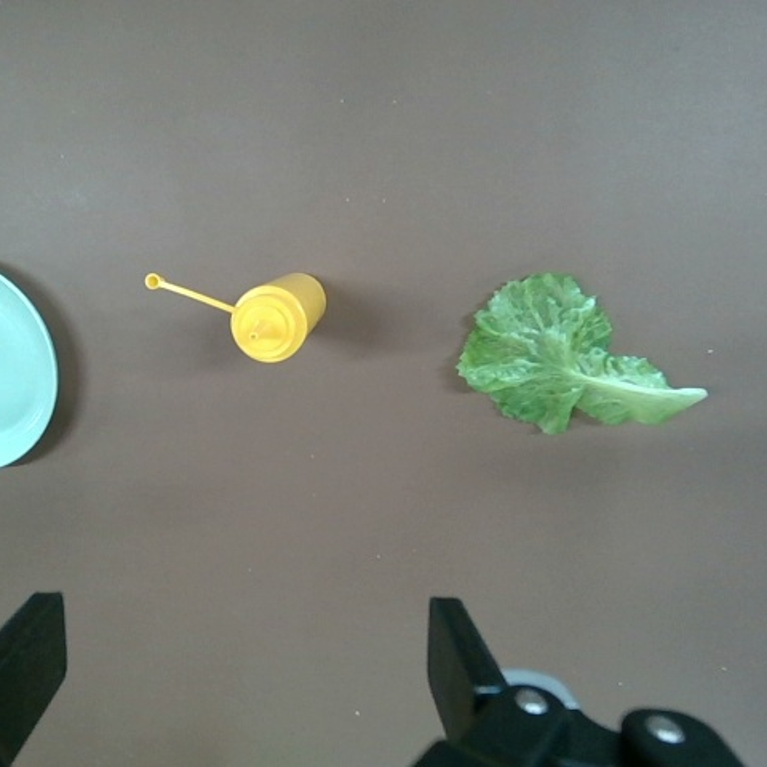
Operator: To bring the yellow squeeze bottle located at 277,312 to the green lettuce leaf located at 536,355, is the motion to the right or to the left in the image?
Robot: right
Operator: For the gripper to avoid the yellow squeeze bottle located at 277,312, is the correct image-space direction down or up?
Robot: down
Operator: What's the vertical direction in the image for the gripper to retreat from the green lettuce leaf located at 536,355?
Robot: down
